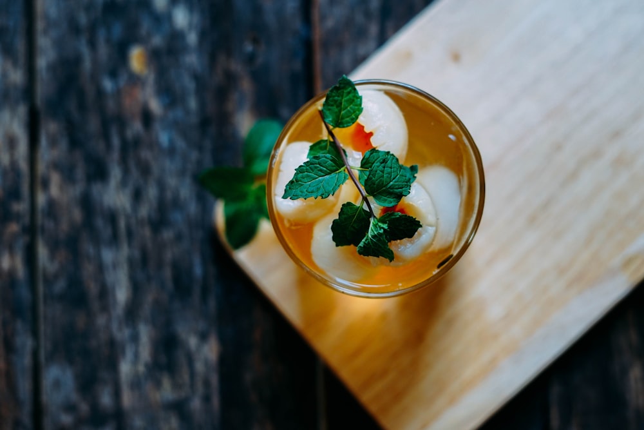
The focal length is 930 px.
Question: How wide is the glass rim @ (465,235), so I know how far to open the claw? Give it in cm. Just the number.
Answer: 8.3

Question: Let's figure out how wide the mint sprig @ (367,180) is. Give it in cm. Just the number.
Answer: 4.9

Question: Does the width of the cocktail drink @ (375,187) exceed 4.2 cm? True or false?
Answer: True.

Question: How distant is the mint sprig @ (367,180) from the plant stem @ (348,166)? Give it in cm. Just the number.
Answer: 1.1

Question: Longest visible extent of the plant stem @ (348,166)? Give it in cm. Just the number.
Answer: 4.3

